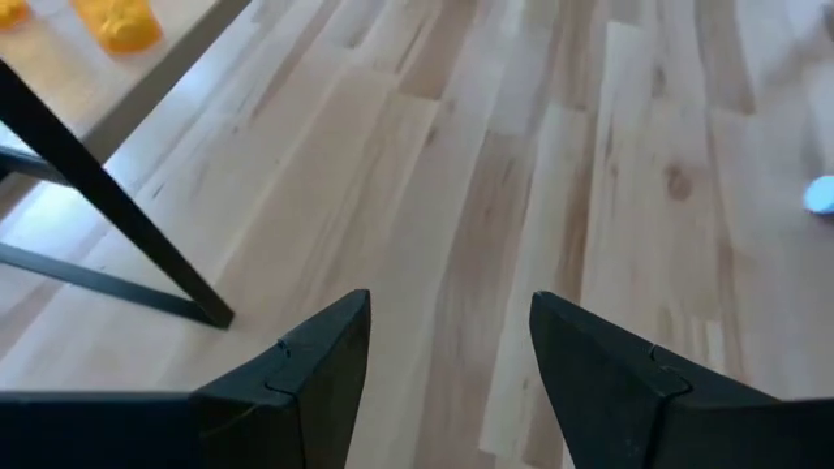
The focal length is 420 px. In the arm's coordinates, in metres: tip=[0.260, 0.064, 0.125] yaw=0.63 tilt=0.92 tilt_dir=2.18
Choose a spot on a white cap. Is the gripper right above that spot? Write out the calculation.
White cap: pixel (815, 203)
Going straight down, the gripper lands at: (432, 417)
Error right in the picture ≈ 0.285 m
Error up in the picture ≈ 0.148 m
Picture right, in the arm's axes = (cos(yaw), sin(yaw)) = (cos(0.63), sin(0.63)) = (0.808, 0.589)
Picture up, in the arm's axes = (-sin(yaw), cos(yaw)) = (-0.589, 0.808)
Move = error right · picture right + error up · picture up = 0.285 · (0.808, 0.589) + 0.148 · (-0.589, 0.808) = (0.143, 0.287) m
New position = tip + move = (0.260, 0.064) + (0.143, 0.287) = (0.403, 0.351) m
Distance to move = √(0.143² + 0.287²) = 0.321 m
Lined up (within 0.02 m)? 0.321 ≥ 0.02, so no
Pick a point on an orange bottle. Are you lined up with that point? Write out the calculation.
Orange bottle: pixel (123, 25)
Going straight down, the gripper lands at: (432, 417)
Error right in the picture ≈ -0.117 m
Error up in the picture ≈ 0.100 m
Picture right, in the arm's axes = (cos(yaw), sin(yaw)) = (cos(0.63), sin(0.63)) = (0.808, 0.589)
Picture up, in the arm's axes = (-sin(yaw), cos(yaw)) = (-0.589, 0.808)
Move = error right · picture right + error up · picture up = -0.117 · (0.808, 0.589) + 0.100 · (-0.589, 0.808) = (-0.153, 0.012) m
New position = tip + move = (0.260, 0.064) + (-0.153, 0.012) = (0.107, 0.076) m
Distance to move = √((-0.153)² + 0.012²) = 0.153 m
Lined up (within 0.02 m)? 0.153 ≥ 0.02, so no
